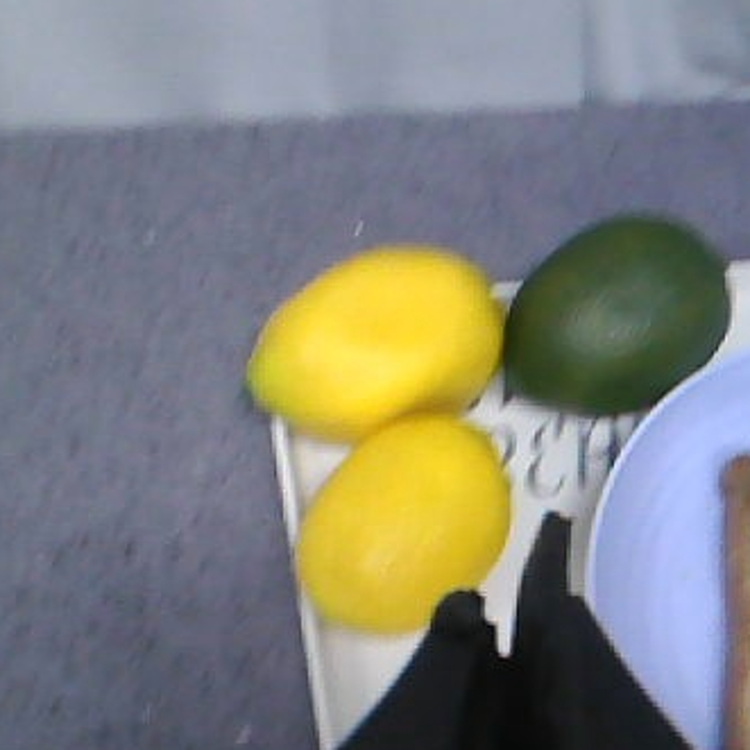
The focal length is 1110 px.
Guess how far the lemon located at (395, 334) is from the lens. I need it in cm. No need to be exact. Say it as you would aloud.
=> thirty-four centimetres
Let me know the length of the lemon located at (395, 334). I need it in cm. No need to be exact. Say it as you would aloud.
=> eight centimetres
